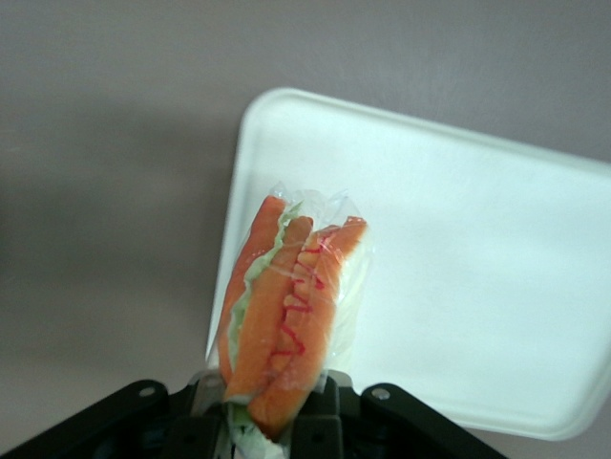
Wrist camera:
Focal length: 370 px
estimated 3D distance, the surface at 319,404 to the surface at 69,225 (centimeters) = 28.5
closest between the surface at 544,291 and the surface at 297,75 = surface at 297,75
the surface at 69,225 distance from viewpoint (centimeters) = 30.2
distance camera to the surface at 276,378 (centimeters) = 10.5
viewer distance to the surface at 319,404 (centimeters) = 10.6
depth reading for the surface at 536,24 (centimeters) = 26.3
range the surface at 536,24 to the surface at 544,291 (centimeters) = 21.6
